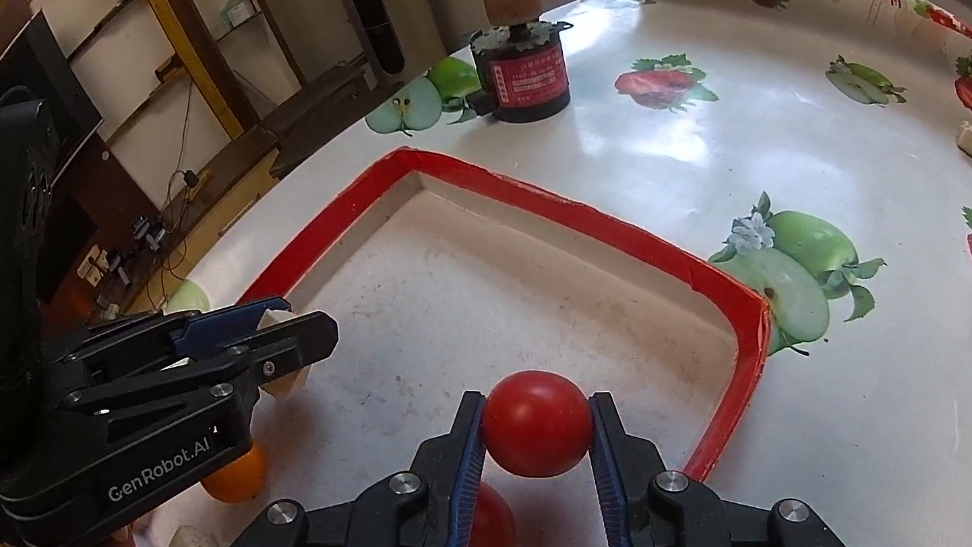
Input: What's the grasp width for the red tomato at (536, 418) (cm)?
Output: 2.8cm
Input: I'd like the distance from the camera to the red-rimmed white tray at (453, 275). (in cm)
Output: 18.9cm
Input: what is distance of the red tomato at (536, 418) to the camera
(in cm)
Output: 9.8cm
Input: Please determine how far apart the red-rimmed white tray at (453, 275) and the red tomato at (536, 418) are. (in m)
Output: 0.106m
